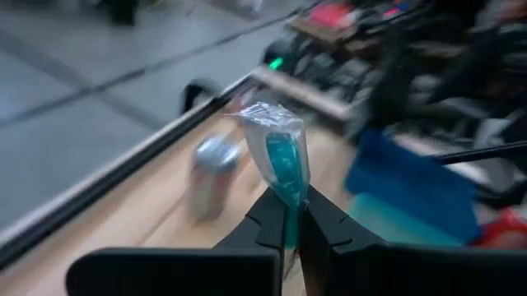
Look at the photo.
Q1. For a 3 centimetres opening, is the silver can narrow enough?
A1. no

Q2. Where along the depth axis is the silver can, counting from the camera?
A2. It's about 35.3 centimetres away.

